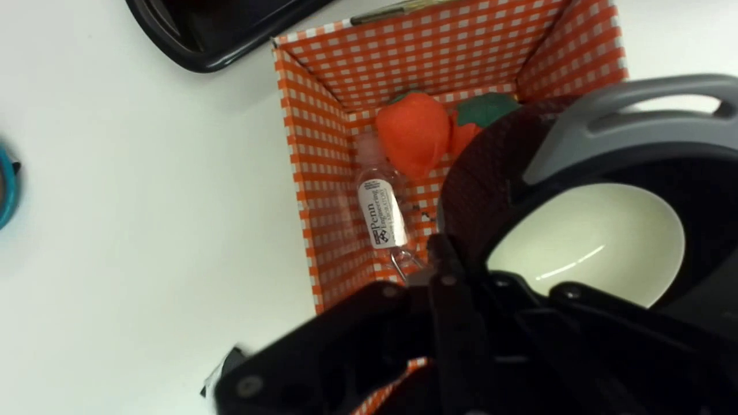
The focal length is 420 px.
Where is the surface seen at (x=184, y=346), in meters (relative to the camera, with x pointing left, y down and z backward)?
(0.156, 0.115, -0.352)

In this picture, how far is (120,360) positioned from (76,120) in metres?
0.207

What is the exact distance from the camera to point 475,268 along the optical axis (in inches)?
5.39

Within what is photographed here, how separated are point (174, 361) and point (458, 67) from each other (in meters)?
0.322

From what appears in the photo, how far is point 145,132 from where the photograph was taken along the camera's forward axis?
35.1 centimetres

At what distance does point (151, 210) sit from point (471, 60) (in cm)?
27.7

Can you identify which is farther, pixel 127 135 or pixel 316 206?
pixel 127 135

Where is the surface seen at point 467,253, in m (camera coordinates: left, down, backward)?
(-0.033, 0.016, -0.143)

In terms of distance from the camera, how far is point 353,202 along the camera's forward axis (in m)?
0.314

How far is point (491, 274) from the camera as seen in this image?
0.131 m

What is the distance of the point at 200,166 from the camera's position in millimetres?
346

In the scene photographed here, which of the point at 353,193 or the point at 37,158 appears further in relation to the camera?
the point at 37,158

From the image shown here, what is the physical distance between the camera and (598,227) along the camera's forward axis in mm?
187

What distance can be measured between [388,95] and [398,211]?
8.5cm

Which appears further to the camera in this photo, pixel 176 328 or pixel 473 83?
pixel 176 328

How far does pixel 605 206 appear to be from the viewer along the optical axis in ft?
0.591

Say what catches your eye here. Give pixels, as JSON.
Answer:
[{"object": "clear bottle", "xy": [381, 214]}]

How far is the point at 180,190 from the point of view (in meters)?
0.349
